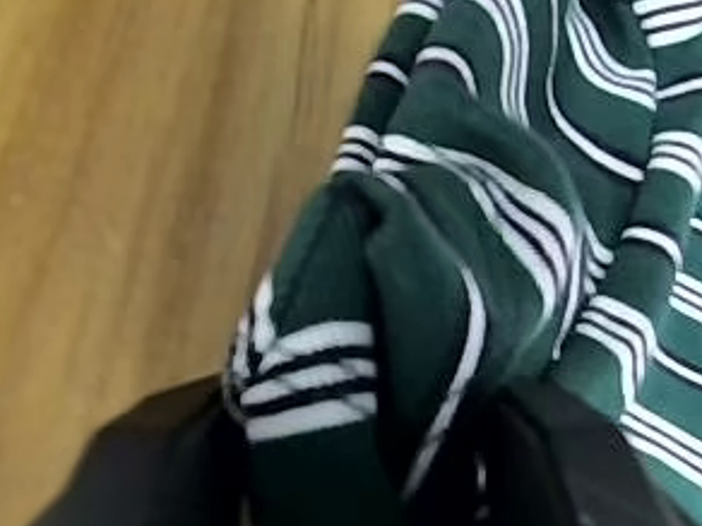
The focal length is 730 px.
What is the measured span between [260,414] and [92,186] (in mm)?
59

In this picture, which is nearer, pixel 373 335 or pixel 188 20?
pixel 373 335

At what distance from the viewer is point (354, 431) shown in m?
0.08

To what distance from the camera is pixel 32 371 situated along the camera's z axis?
0.10 m

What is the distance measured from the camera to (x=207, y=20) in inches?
5.63

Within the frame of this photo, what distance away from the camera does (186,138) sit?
0.13 m

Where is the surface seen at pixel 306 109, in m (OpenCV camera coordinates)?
(-0.009, -0.030, 0.149)

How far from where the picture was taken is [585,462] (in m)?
0.07

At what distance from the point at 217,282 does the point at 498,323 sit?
5.9 cm

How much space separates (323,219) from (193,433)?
0.108 feet

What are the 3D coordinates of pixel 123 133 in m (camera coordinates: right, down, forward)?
(-0.039, -0.022, 0.126)

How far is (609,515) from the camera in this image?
6.6 centimetres

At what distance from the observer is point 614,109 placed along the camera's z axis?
17.2 centimetres

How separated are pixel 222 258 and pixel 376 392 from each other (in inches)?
2.27

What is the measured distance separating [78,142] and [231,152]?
29 millimetres

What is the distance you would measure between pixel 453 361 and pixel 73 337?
0.201 feet

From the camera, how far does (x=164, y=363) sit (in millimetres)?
117

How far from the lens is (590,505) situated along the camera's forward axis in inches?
2.60

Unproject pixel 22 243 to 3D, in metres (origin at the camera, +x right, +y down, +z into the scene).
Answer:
(-0.051, -0.003, 0.109)
